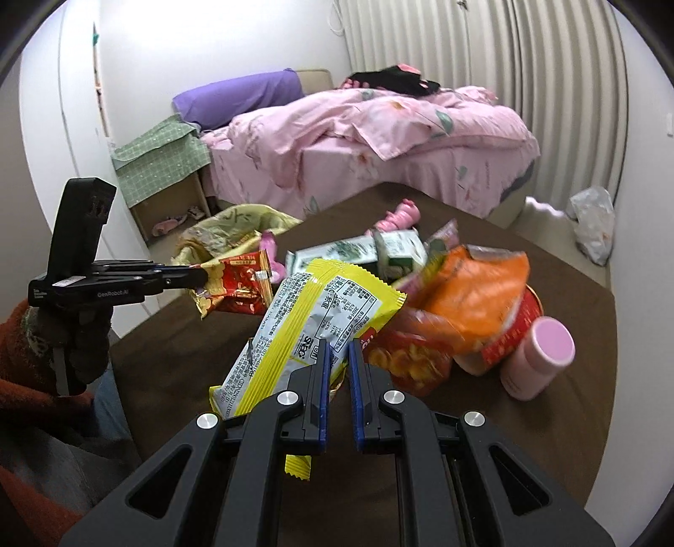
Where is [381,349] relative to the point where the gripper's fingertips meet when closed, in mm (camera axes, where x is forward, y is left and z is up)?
(57, -32, -12)

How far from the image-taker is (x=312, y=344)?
0.13 m

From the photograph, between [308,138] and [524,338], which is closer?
[524,338]

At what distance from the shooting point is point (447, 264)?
24.9 centimetres

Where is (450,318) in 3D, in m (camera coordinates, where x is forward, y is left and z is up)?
(0.178, -0.083, -0.025)

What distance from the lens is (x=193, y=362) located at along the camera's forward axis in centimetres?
23.9

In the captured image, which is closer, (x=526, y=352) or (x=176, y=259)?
(x=526, y=352)

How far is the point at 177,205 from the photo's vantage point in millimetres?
1827

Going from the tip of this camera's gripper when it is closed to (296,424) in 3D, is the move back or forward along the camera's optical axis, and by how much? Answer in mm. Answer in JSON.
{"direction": "back", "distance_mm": 59}

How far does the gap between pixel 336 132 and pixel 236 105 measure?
1.69 m

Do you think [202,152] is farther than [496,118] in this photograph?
Yes

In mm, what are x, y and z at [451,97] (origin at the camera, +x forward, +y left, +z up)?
(806, -477, 779)

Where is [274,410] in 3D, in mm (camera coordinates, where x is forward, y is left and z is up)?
(71, 19, -39)

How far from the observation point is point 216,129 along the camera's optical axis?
1.54m

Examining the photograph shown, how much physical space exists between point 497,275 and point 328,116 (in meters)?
0.69

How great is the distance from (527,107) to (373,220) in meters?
1.98

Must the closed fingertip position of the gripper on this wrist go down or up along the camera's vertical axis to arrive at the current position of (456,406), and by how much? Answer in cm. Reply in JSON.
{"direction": "down", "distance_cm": 7.1}

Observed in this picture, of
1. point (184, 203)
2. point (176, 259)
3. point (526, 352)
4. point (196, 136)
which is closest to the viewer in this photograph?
point (526, 352)

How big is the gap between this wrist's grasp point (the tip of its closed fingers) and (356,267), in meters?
0.05

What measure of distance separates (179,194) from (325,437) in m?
2.28

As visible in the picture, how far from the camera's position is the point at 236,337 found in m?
0.26

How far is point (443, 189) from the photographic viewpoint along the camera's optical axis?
0.51 meters

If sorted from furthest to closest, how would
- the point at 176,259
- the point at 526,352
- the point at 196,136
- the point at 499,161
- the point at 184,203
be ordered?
the point at 184,203, the point at 196,136, the point at 499,161, the point at 176,259, the point at 526,352

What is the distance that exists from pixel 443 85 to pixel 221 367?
2550 mm

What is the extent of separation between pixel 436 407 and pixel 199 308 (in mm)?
223

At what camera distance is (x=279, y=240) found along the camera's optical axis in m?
0.39

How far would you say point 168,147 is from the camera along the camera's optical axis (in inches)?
51.80
